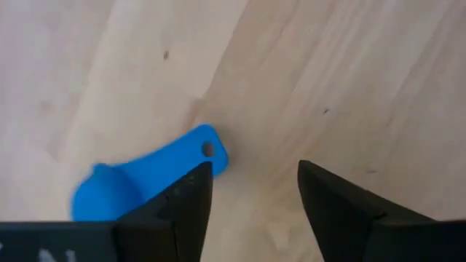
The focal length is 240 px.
(1) Range to the blue measuring cup? Measure in centimetres. Leave out the unit.
Solution: 16.1
(2) Vertically, in the gripper's view, how far is the blue measuring cup from the jaws' center line? Measure in centimetres. Leave out the unit. Positive means up.
Solution: -2.9
(3) How far is the blue measuring cup laterally from where the fingertips are? Measure in centimetres. Leave out the unit. Positive means right.
Solution: -7.4
